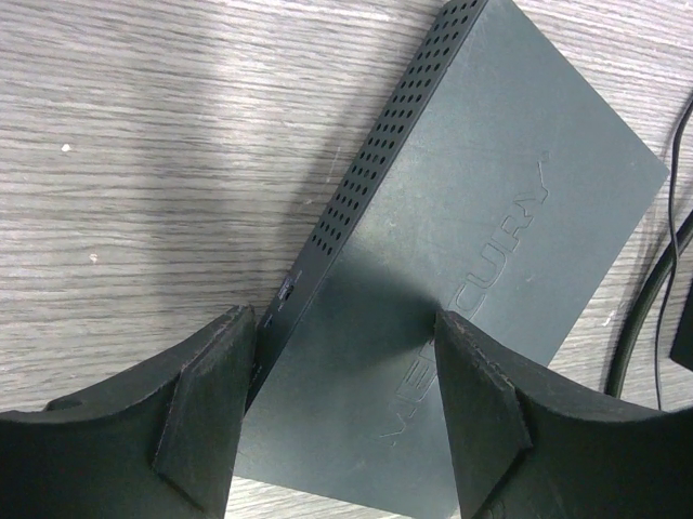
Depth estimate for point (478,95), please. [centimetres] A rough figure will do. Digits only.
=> 13
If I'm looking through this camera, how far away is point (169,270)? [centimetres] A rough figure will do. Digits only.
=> 14
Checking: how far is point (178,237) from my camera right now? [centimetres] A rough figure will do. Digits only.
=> 14
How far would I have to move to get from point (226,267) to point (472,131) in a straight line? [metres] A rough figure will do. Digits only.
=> 0.08
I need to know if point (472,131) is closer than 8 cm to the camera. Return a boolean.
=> False
